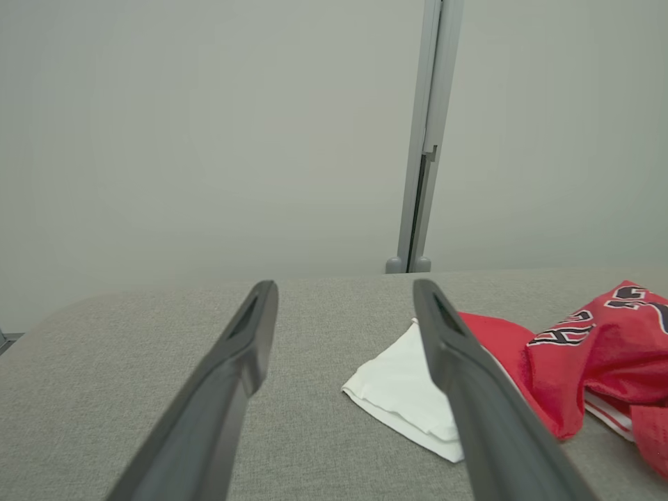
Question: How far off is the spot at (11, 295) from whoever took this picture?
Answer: 787 mm.

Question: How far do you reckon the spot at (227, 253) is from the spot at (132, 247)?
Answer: 200 mm.

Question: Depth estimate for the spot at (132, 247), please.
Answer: 767 mm.

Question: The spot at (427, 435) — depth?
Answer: 245 mm.

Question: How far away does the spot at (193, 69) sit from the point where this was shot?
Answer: 635 mm.

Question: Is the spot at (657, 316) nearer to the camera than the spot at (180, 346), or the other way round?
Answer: The spot at (657, 316).

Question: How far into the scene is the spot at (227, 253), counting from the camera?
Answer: 795 mm.

